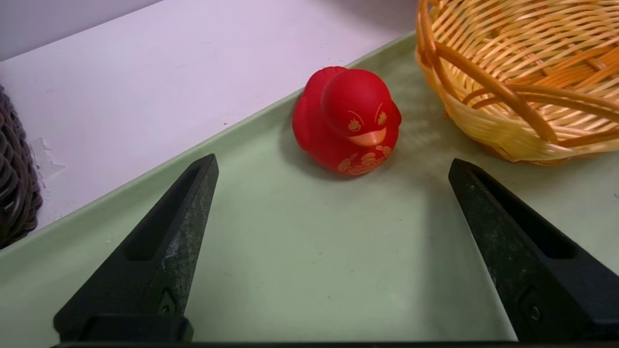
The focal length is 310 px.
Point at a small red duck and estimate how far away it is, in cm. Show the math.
Pixel: (346, 117)
Edge pixels: (324, 167), (371, 72)
Apparent size = sqrt((371 - 324)**2 + (167 - 72)**2) = 106 px
Actual size ~ 4.2 cm
Distance = focal length * actual size / apparent size = 310 * 4.2 / 106 = 12.3 cm
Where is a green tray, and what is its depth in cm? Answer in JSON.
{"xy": [340, 260], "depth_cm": 12.0}
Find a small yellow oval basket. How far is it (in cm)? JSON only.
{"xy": [516, 56], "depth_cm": 14.9}
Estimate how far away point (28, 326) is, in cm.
11.5
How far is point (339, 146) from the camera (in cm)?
12.3
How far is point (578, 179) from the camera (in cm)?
13.2
